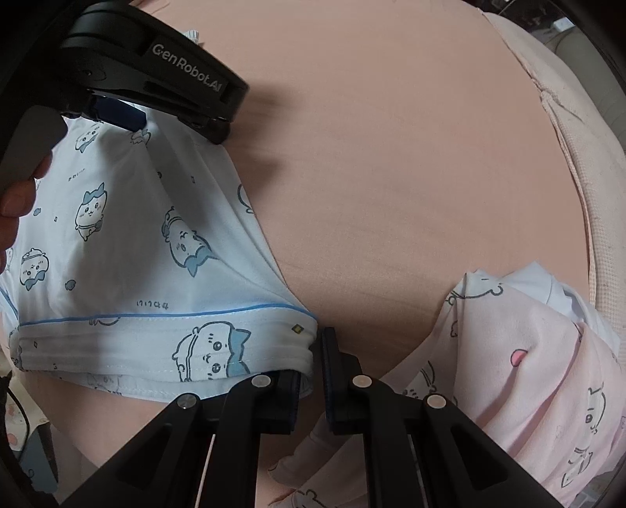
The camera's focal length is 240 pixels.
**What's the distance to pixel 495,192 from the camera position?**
around 141 mm

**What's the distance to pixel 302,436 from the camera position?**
around 114 mm

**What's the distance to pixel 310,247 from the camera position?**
around 126 mm

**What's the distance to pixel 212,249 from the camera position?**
around 119 mm

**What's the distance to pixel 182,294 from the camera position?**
around 115 mm

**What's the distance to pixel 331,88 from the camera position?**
around 140 mm

